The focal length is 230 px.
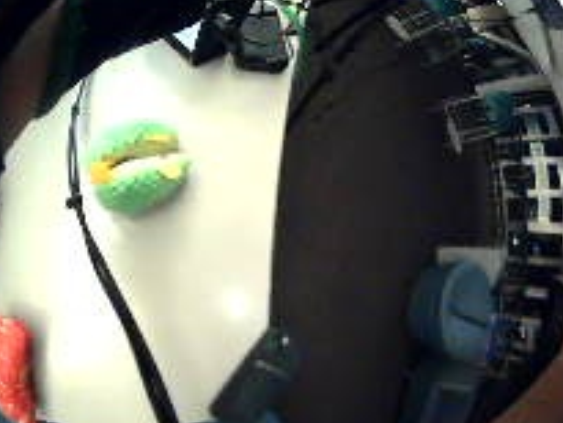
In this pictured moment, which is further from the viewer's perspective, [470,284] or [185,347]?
[470,284]

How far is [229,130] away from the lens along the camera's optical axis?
0.256m

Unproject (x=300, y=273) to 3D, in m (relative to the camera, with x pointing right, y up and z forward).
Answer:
(0.082, -0.266, 0.948)

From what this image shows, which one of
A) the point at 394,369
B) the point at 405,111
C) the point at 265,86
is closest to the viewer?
the point at 265,86

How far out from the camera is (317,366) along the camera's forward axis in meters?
0.899

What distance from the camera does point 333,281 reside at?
0.979m

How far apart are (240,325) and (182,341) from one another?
72 mm

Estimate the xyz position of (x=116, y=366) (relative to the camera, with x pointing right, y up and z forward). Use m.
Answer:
(-0.198, -0.165, 0.170)

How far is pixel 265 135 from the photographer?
0.273 meters

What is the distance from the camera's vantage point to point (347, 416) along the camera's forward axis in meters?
0.908

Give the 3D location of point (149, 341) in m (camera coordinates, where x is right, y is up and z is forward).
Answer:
(-0.150, -0.134, 0.191)

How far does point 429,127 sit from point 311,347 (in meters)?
1.714

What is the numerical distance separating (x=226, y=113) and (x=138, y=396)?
14.21 inches

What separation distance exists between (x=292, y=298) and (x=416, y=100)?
1698 mm

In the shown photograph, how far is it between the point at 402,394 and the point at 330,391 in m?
0.655

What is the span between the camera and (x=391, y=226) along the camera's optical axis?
1130 millimetres

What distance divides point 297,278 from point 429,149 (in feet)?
4.305

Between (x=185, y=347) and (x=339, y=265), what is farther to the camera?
(x=339, y=265)

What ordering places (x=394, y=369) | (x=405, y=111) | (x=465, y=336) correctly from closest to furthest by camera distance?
(x=465, y=336) → (x=394, y=369) → (x=405, y=111)

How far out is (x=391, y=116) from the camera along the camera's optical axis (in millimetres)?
1301

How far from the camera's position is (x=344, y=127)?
117.0cm

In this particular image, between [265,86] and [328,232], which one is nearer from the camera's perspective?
[265,86]

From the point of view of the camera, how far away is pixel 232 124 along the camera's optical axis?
0.846 ft
